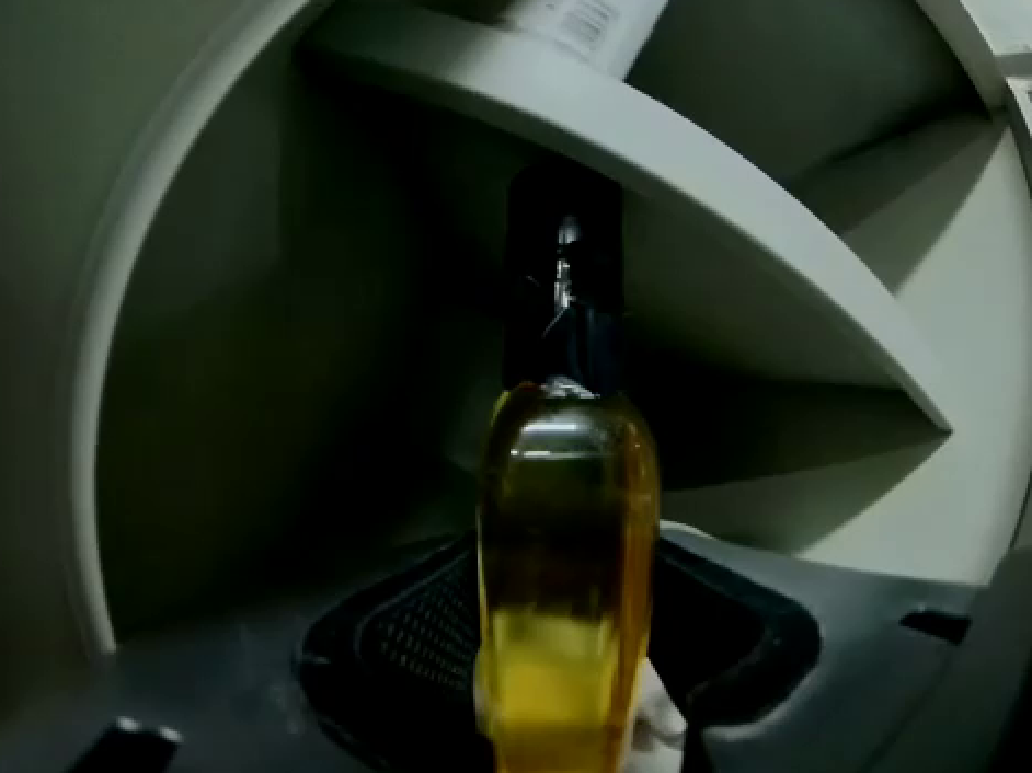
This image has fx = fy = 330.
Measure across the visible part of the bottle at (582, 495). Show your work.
Physical span ≈ 4.1 cm
Edges: (480, 495), (658, 495)
Apparent span = 658 - 480 = 178 px
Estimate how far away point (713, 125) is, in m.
0.272
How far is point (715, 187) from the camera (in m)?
0.067
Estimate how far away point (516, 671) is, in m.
0.070
